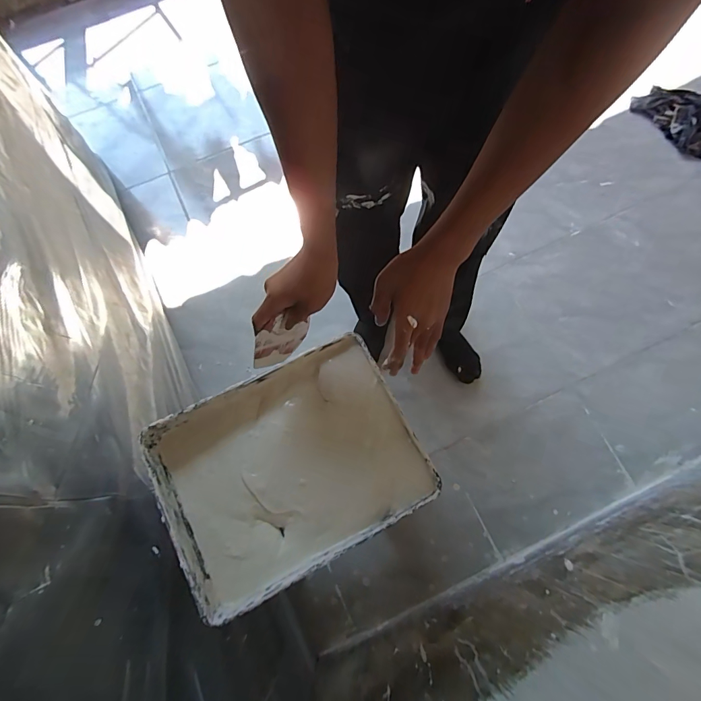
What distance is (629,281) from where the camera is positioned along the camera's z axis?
112.8 cm

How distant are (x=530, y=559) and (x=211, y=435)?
0.78 metres

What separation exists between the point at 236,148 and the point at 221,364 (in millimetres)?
749

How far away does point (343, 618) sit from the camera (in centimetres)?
91.8

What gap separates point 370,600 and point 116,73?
6.266 feet

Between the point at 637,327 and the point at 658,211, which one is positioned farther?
the point at 658,211

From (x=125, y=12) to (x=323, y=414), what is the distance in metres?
1.78

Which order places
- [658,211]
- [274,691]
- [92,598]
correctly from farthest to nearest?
[658,211]
[274,691]
[92,598]

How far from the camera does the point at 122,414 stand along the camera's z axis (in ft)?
1.98

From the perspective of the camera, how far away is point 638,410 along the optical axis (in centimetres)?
105.2

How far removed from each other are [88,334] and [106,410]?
0.495ft

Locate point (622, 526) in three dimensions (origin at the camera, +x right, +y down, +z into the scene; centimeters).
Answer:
(58.9, 38.2, 83.2)

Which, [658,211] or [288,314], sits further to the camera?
[658,211]

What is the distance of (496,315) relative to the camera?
110.5cm

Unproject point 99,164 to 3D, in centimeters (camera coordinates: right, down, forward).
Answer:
(-75.0, -55.5, 114.8)

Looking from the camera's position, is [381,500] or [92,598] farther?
[381,500]

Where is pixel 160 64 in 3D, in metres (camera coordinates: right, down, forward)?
(-0.706, -1.064, 1.428)

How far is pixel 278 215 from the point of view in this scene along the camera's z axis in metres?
1.27

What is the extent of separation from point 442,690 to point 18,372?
0.74 m

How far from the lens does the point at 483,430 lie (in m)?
1.04

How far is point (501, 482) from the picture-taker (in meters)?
1.00

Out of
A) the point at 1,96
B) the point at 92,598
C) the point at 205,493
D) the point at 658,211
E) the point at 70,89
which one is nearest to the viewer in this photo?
the point at 92,598

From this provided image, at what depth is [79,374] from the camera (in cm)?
56.7
